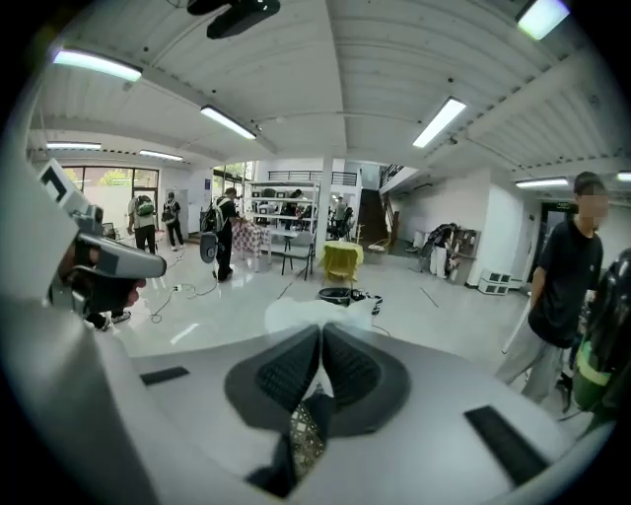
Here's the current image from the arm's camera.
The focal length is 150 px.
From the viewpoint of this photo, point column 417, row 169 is 3.156 m away.
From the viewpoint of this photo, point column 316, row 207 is 3.725 m away.
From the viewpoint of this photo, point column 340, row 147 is 3.234 m away.
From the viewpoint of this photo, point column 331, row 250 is 2.305 m away.
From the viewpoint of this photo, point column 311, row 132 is 2.643 m away.
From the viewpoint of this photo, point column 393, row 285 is 2.603 m away.
